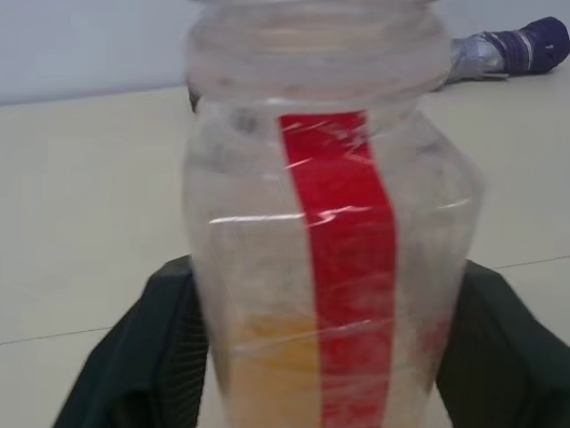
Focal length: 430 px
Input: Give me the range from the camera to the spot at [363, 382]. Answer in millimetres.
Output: Approximately 67 millimetres.
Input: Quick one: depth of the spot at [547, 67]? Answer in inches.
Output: Approximately 18.9 inches.
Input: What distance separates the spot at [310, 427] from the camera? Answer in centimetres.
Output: Approximately 6.9 centimetres.
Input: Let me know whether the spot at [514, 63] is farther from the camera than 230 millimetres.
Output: Yes.
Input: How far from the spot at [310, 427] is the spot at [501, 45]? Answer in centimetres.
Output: Approximately 50.3 centimetres.
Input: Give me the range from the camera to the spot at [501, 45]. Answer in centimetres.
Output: Approximately 46.1 centimetres.
